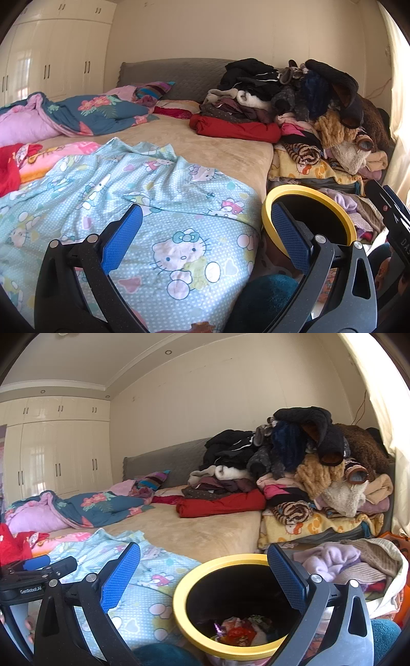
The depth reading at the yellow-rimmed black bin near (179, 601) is 0.236 m.
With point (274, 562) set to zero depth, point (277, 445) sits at 0.669 m.
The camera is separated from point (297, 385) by 1.132 m.
